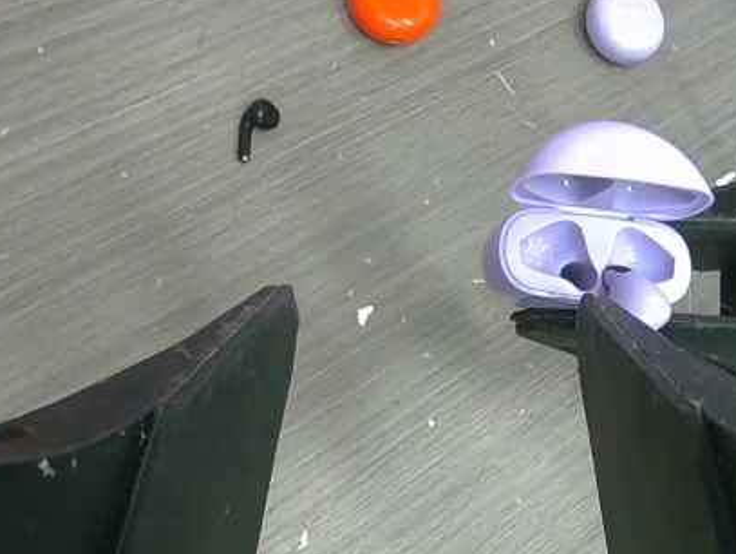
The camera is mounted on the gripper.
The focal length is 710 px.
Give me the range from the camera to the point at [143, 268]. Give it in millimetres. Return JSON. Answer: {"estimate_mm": 337}
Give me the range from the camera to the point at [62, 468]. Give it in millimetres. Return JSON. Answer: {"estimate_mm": 65}
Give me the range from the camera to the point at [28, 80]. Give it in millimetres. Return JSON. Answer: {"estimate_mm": 336}
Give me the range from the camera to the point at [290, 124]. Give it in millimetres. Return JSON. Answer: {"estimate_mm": 359}
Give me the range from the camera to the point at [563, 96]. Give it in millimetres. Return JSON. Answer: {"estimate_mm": 394}
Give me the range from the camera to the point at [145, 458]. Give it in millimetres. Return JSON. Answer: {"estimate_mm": 81}
